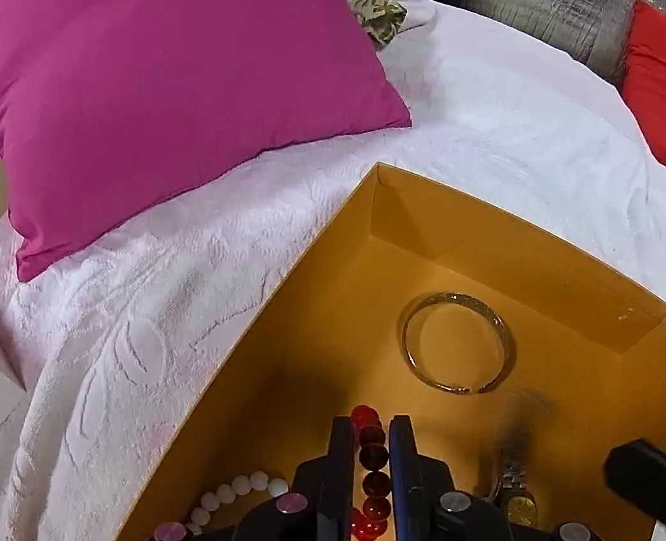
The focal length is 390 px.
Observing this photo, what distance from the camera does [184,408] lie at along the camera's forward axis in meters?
0.194

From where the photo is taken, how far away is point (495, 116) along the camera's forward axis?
0.434m

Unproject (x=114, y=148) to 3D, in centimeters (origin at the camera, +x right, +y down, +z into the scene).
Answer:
(-15.2, -8.9, 23.3)

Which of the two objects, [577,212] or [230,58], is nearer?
[230,58]

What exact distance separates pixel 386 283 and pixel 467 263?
0.054 m

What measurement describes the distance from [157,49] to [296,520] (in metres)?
0.286

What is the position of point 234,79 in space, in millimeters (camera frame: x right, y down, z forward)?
(-76, -147, 267)

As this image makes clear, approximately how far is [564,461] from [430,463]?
0.143 metres

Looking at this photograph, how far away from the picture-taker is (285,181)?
0.311 metres

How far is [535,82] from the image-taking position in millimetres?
416

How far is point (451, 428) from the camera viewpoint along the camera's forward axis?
183mm

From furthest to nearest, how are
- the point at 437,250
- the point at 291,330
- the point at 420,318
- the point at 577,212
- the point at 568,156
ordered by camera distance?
the point at 568,156 → the point at 577,212 → the point at 437,250 → the point at 420,318 → the point at 291,330

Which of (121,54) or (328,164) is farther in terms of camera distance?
(328,164)

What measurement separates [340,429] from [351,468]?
18mm

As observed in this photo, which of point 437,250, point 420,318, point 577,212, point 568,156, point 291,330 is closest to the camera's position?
point 291,330

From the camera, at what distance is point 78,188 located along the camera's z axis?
23.0 cm

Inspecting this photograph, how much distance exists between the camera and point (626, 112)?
42.4 centimetres

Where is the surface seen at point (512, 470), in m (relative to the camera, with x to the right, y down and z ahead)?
(0.091, 0.100, 0.165)

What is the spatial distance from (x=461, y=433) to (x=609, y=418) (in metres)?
0.103

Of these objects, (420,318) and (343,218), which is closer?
(343,218)

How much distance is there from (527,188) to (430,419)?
0.797ft

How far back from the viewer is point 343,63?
1.081 ft

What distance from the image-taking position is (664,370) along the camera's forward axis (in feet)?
0.490
